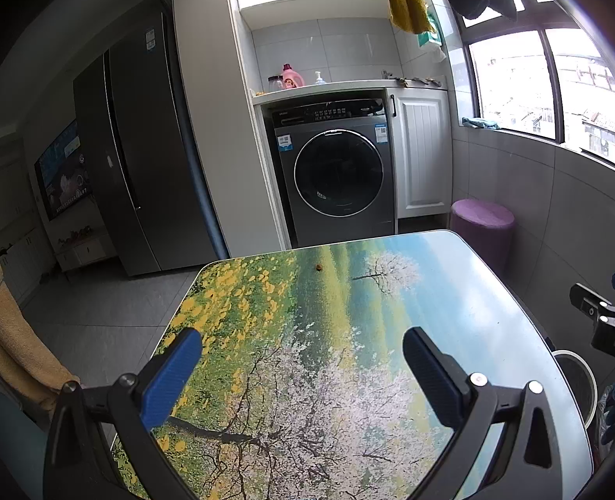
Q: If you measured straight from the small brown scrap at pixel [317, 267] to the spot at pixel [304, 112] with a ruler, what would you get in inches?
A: Just about 38.0 inches.
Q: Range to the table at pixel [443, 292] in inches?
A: 12.8 inches.
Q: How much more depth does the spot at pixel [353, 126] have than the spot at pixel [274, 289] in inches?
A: 26.9 inches, approximately.
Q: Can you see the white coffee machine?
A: No.
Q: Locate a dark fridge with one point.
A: [126, 159]
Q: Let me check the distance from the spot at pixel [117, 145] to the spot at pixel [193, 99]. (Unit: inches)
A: About 24.8 inches.
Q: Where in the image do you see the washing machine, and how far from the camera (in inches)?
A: [337, 178], 48.3 inches
